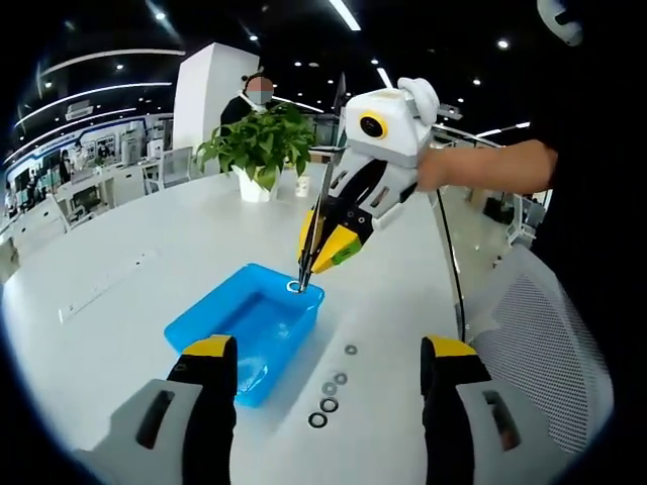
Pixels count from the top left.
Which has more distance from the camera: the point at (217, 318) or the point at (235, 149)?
The point at (235, 149)
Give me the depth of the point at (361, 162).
About 0.206 m
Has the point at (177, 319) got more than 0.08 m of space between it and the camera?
Yes
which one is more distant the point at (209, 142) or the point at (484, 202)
The point at (484, 202)
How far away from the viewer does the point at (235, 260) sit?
About 0.383 m
